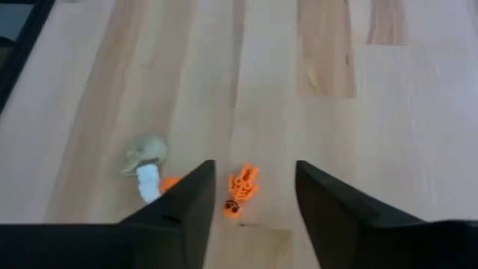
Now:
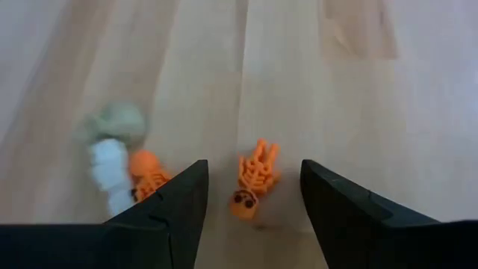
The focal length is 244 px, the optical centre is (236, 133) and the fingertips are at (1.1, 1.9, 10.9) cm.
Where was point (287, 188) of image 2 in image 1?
[264, 197]
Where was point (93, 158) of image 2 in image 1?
[136, 179]
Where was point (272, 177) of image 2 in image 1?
[252, 191]
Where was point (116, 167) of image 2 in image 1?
[153, 185]
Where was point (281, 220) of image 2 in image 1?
[259, 219]
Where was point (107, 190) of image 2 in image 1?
[148, 200]
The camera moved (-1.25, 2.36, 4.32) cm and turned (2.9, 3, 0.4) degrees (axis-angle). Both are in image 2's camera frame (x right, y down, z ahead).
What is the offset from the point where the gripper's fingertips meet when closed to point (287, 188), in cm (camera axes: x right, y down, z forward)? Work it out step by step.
Same point in image 1: (264, 197)
Lens distortion: small
Without the rotation = (264, 197) rotated by (-2.9, -3, -0.4) degrees = (252, 210)
Parallax in x = 252 − 287 = -35 px
Pixels from centre = 252 − 236 = 16 px
Depth = (focal length × move right − pixels from centre × move ahead) / parallax = (244 × (-1.25) − 16 × 4.32) / (-35) = (-305 − 69.12) / (-35) = -374.12 / (-35) = 10.7 cm
Right of the camera = (x − centre x) × depth / focal length = (287 − 236) × 10.7 / 244 = 2.2 cm
Down from the camera = (y − centre y) × depth / focal length = (188 − 133) × 10.7 / 244 = 2.4 cm
Offset = (right, down, depth) − fingertips = (2.2, 2.4, 10.7) − (1.1, 1.9, 10.9) = (1.1, 0.5, -0.2) cm
Would the fingertips close on that exact spot? yes
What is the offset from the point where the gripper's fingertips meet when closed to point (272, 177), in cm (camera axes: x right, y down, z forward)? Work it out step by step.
Same point in image 1: (252, 191)
Lens distortion: small
Without the rotation = (252, 191) rotated by (-2.9, -3, -0.4) degrees = (240, 204)
Parallax in x = 240 − 272 = -32 px
Pixels from centre = 240 − 236 = 4 px
Depth = (focal length × move right − pixels from centre × move ahead) / parallax = (244 × (-1.25) − 4 × 4.32) / (-32) = (-305 − 17.28) / (-32) = -322.28 / (-32) = 10.1 cm
Right of the camera = (x − centre x) × depth / focal length = (272 − 236) × 10.1 / 244 = 1.5 cm
Down from the camera = (y − centre y) × depth / focal length = (177 − 133) × 10.1 / 244 = 1.8 cm
Offset = (right, down, depth) − fingertips = (1.5, 1.8, 10.1) − (1.1, 1.9, 10.9) = (0.4, -0.1, -0.8) cm
Would the fingertips close on that exact spot? yes
